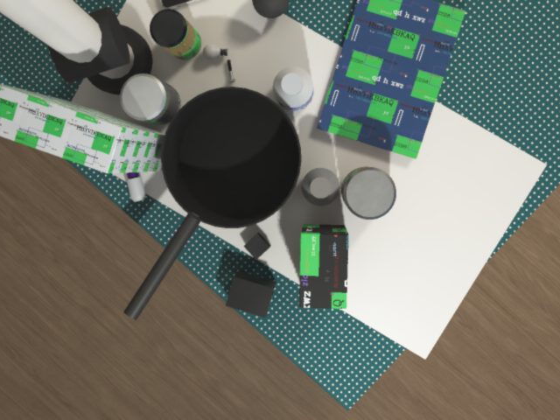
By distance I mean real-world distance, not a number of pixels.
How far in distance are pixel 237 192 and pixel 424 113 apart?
309 millimetres

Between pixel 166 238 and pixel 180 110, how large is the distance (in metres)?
0.230

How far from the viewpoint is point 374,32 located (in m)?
1.123

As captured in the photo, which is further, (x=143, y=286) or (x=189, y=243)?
(x=189, y=243)

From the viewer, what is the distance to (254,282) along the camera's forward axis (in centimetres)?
111.1

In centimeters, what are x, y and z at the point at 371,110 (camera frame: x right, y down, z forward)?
(13.8, -15.0, 113.0)

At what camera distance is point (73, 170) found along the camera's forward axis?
6.355 feet

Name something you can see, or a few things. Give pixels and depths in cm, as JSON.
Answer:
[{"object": "box", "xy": [324, 266], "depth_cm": 100.1}, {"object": "can", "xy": [150, 99], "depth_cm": 103.9}, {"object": "pot", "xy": [223, 169], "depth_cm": 115.8}]

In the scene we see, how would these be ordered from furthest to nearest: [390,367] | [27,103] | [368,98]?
[390,367] > [368,98] > [27,103]

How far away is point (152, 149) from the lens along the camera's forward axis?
1.059 m

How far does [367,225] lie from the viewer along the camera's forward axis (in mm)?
1155

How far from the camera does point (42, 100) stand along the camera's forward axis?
0.868 meters

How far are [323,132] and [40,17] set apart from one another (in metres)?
0.489

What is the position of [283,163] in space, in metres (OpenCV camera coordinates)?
(0.005, -0.073, 1.152)

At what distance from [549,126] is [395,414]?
1039mm

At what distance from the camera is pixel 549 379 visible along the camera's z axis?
1.906 meters

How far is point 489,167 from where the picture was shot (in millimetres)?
1140
